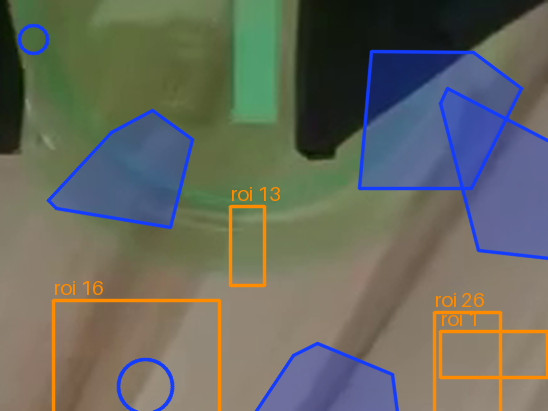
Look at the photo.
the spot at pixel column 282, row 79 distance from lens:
0.227 metres
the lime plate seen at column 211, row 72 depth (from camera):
0.222 metres
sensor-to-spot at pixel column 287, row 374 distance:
0.232 metres
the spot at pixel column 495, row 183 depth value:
0.244 metres
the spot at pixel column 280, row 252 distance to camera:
0.230 metres
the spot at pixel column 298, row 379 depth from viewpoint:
0.233 metres
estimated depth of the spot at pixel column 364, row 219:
0.235 metres
